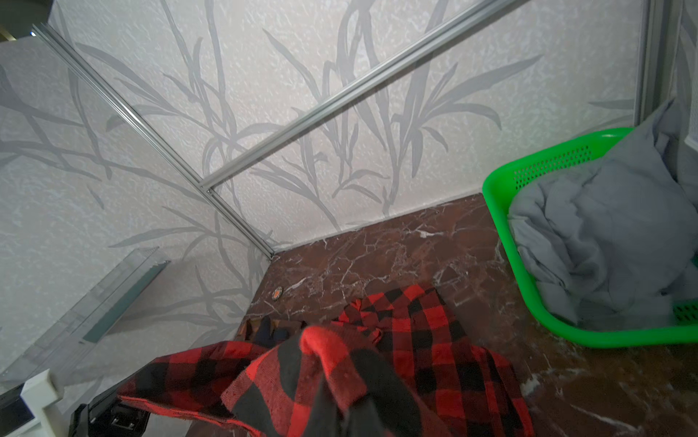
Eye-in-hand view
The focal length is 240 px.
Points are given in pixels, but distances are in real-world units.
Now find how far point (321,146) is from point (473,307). 56 centimeters.
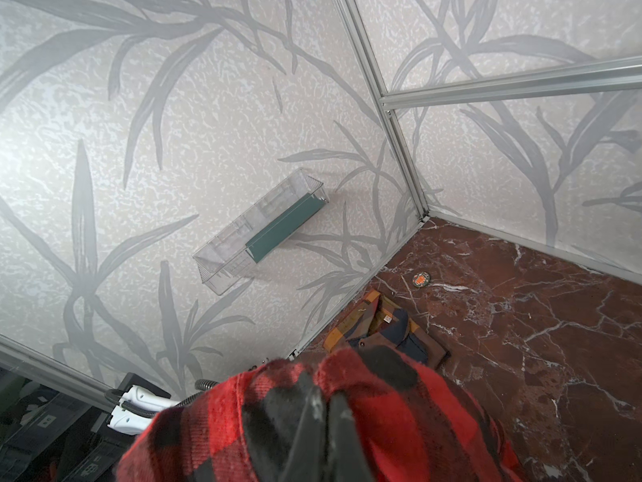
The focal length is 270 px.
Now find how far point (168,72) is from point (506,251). 87 centimeters.
